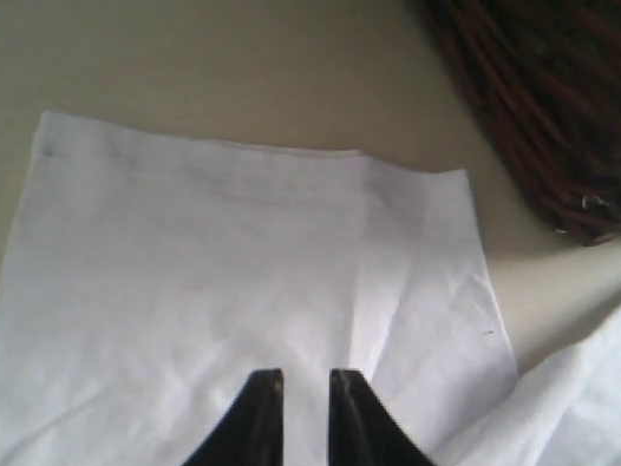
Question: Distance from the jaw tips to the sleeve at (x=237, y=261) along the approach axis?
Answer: 10.1 centimetres

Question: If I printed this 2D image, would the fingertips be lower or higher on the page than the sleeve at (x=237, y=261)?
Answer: Lower

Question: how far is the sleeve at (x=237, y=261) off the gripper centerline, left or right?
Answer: Left: 2.7 centimetres

